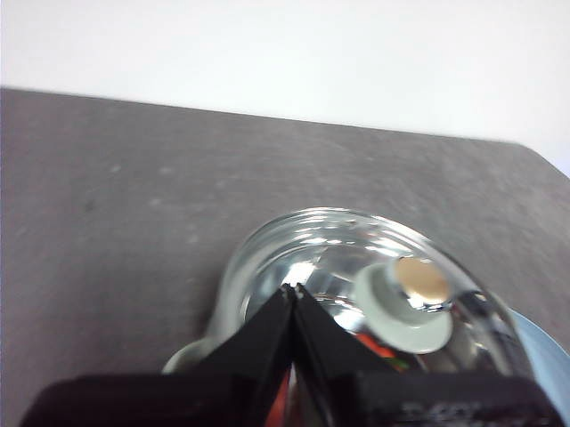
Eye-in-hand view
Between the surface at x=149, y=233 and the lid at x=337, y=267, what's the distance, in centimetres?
24.1 centimetres
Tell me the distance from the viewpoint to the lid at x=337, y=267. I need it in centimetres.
38.4 centimetres
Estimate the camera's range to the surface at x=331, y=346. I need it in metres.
0.088 metres
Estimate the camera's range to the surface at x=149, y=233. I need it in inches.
19.2 inches
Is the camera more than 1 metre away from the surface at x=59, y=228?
No
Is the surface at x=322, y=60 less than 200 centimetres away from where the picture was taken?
Yes
